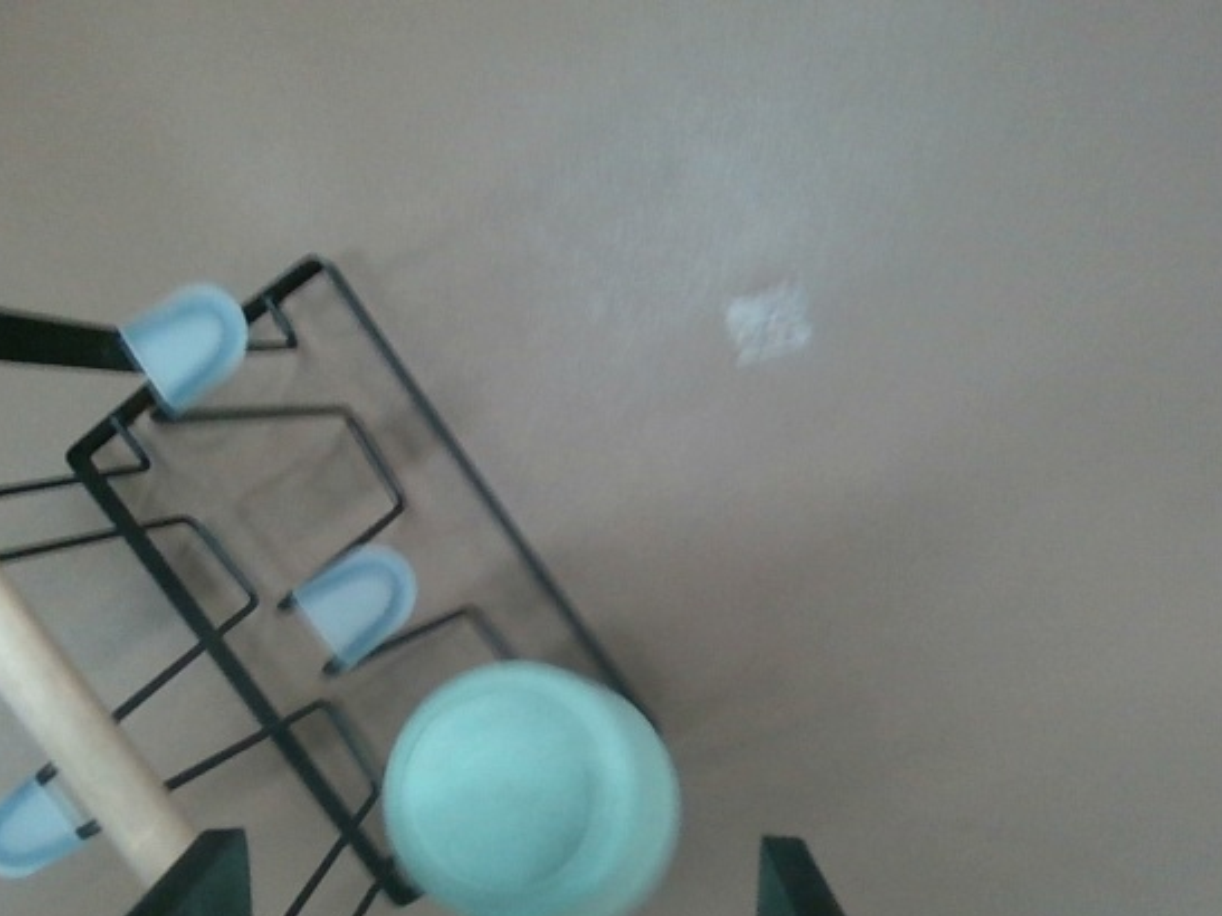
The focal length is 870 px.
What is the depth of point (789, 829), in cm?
34.1
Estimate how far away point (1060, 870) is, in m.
0.332
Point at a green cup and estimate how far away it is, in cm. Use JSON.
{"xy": [530, 796], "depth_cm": 19.7}
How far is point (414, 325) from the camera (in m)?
0.328
